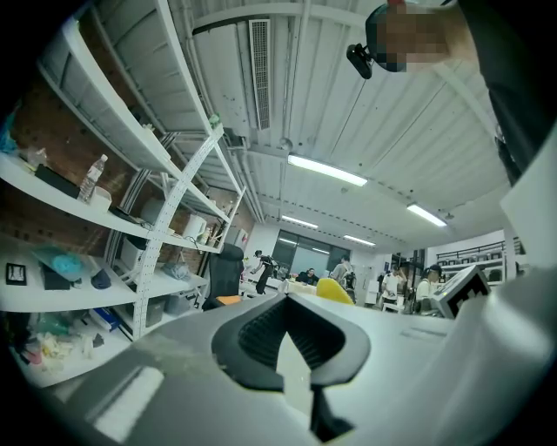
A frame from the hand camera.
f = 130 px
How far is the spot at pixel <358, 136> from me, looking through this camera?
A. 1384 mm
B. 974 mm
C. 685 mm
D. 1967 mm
A.
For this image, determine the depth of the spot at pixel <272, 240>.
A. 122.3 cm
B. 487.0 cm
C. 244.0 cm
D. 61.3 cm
B.
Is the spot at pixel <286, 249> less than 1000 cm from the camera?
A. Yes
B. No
A.
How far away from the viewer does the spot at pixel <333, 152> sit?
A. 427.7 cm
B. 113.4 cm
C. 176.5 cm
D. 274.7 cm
C.
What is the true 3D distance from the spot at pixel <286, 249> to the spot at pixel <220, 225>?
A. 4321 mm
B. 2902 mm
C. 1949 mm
B.
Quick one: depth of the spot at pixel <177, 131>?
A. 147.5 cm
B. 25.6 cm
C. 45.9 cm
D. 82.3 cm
D.
